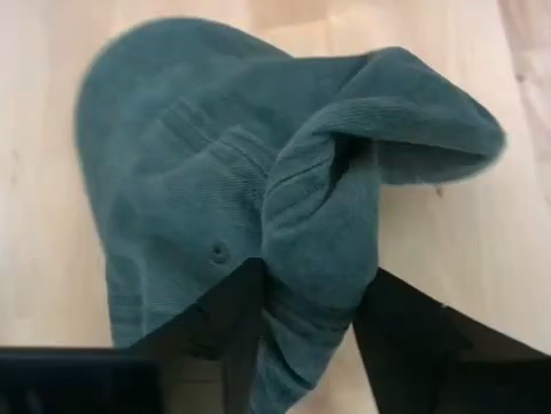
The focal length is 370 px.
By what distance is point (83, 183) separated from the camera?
0.225m

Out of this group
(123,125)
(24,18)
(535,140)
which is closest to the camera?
(123,125)

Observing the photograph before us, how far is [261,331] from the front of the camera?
102 millimetres

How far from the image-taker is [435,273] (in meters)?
0.201

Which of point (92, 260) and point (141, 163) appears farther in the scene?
point (92, 260)

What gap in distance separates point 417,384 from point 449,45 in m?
0.225

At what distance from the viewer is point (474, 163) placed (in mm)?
140

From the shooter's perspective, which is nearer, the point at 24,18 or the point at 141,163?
the point at 141,163

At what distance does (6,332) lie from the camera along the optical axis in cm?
21.1

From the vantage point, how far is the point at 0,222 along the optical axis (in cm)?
22.5

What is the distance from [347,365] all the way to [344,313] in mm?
110

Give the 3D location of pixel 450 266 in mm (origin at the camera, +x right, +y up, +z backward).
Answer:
(93, -32, -201)

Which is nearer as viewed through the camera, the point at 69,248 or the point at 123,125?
the point at 123,125

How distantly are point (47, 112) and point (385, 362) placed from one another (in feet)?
0.840

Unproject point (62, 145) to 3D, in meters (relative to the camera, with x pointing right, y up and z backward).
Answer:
(-0.137, 0.040, -0.232)

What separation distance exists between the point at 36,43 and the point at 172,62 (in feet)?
0.459

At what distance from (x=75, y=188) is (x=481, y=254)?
0.238 metres

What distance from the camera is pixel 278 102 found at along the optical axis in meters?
0.142

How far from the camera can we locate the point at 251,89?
0.487 feet

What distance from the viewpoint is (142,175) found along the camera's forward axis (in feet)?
0.507

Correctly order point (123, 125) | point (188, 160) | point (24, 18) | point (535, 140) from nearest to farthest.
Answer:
1. point (188, 160)
2. point (123, 125)
3. point (535, 140)
4. point (24, 18)

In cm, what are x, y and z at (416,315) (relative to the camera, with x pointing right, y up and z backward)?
(2.6, -2.0, -7.0)

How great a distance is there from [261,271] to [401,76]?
0.234 feet
